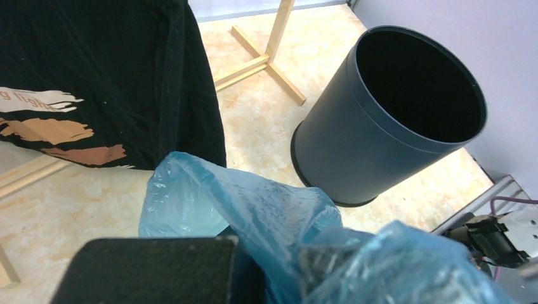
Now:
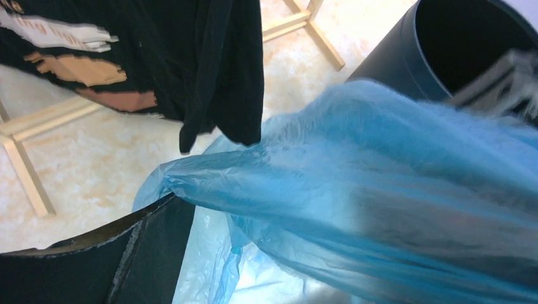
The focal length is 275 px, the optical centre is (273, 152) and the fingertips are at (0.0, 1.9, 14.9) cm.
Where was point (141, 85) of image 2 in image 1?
[109, 138]
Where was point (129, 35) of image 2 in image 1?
[93, 95]
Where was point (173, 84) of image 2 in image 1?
[140, 136]
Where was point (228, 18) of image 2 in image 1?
[180, 79]
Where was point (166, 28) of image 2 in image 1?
[127, 89]
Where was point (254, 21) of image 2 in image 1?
[205, 77]
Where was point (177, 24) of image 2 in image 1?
[137, 85]
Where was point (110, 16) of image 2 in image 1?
[74, 80]
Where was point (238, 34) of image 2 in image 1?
[191, 91]
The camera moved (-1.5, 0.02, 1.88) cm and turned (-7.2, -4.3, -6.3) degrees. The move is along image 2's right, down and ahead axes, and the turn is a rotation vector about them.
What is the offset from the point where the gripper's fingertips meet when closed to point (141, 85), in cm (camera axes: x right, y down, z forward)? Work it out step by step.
Same point in image 1: (109, 138)
Lens distortion: small
Corrected for the turn = (109, 138) rotated by (7.2, 4.3, 6.3) degrees = (137, 88)
Shift in x = 137 - 141 = -4 px, too small to triangulate
Estimated depth ≈ 32.2 cm
Right of the camera ≈ -15.6 cm
Down from the camera ≈ -7.9 cm
Offset = (right, down, depth) - fingertips = (-15.6, -7.9, 32.2) - (0.0, 1.9, 14.9) = (-15.6, -9.8, 17.3) cm
If I closed now, would that point be between the fingertips? no
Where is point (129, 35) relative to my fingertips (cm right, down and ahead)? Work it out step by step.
Same point in image 1: (93, 95)
Lens distortion: small
Corrected for the turn = (93, 95) rotated by (7.2, 4.3, 6.3) degrees = (124, 43)
Shift in y = 43 - 35 = 8 px, too small to triangulate
Estimated depth ≈ 24.6 cm
Right of the camera ≈ -13.1 cm
Down from the camera ≈ -10.6 cm
Offset = (right, down, depth) - fingertips = (-13.1, -10.6, 24.6) - (0.0, 1.9, 14.9) = (-13.1, -12.5, 9.7) cm
If I closed now, would that point be between the fingertips? no
